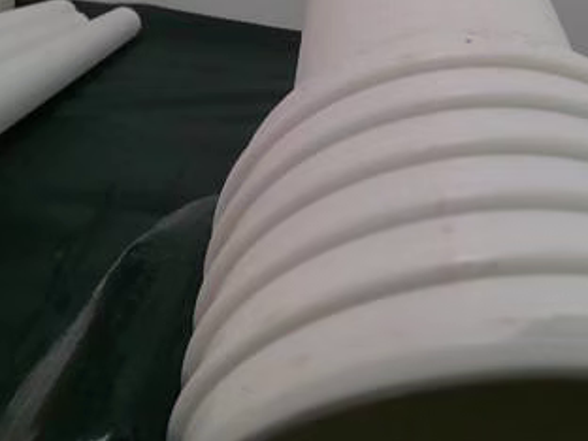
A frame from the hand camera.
The camera is separated from pixel [400, 127] by 5.8 cm.
Comparing pixel [215, 287] with pixel [8, 104], the object at greater depth is pixel [8, 104].
Depth-wise, of pixel [300, 391] and pixel [115, 63], the nearer is pixel [300, 391].
The z-distance from the camera to pixel [571, 57] is 6.2 cm.
